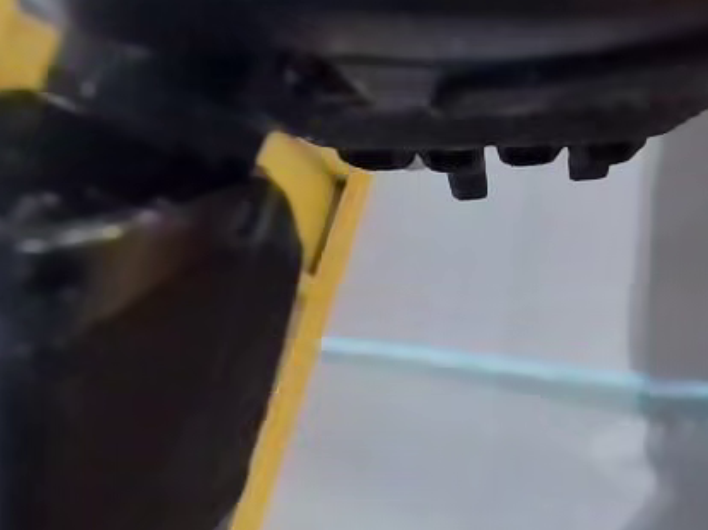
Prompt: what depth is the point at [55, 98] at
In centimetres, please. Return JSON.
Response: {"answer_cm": 5.6}

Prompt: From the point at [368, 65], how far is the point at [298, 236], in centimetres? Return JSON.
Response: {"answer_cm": 2.9}

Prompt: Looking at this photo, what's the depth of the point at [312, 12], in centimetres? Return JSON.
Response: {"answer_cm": 4.5}

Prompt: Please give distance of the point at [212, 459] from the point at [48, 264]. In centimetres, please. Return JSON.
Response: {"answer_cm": 3.3}

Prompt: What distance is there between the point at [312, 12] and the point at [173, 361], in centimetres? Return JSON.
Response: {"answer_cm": 3.8}

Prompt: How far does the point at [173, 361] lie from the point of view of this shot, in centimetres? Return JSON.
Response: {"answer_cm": 6.0}

